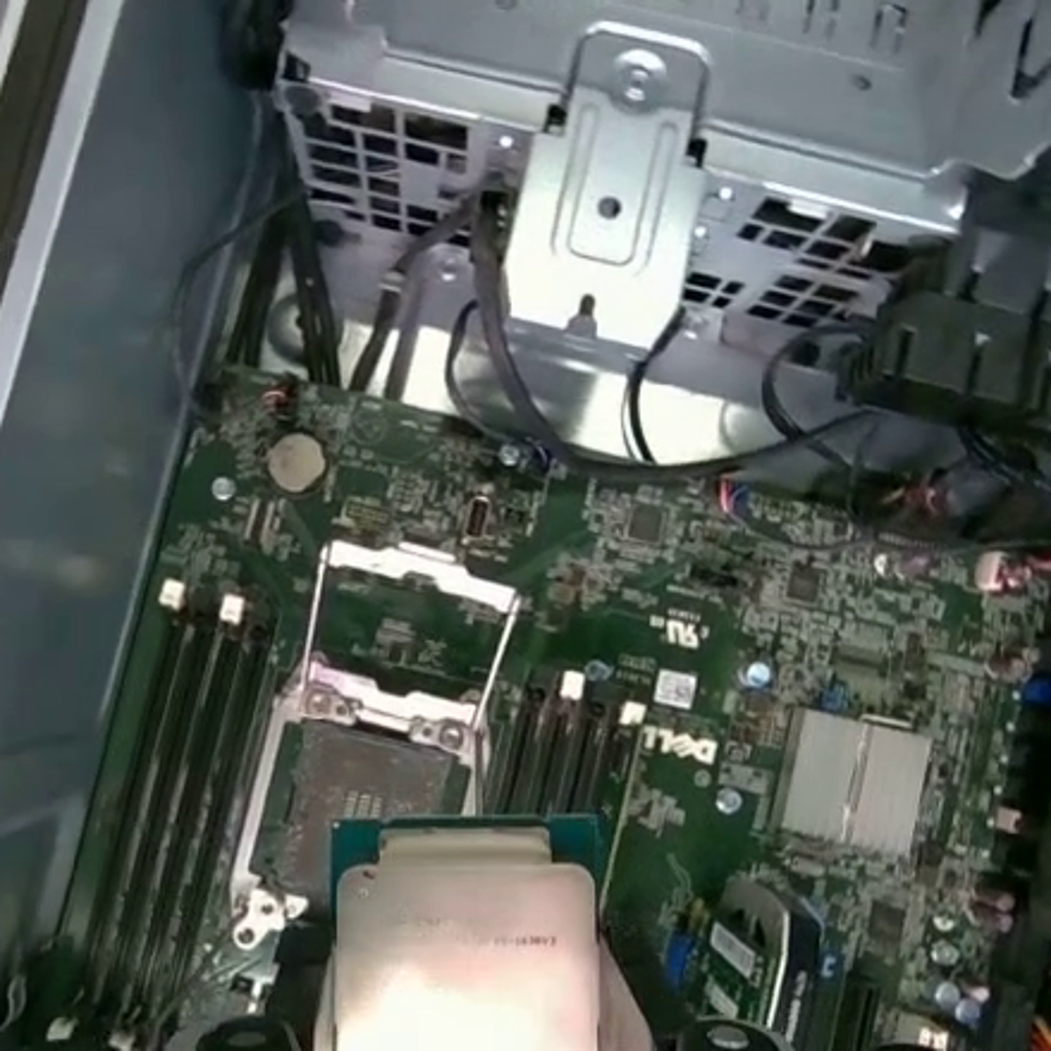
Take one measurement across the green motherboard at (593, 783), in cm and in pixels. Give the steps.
True span ≈ 30.2 cm
Endpoints: (119, 691), (987, 861)
Apparent span = √((987 - 119)² + (861 - 691)²) = 884 px
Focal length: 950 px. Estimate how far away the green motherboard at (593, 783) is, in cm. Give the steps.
Distance = focal length · true span / apparent span = 950 · 30.2 / 884 = 32.5 cm
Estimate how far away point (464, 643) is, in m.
0.33
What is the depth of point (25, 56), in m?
0.19
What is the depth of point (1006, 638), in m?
0.33
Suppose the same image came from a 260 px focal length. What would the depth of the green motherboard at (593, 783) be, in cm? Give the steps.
Distance = focal length · true span / apparent span = 260 · 30.2 / 884 = 8.9 cm
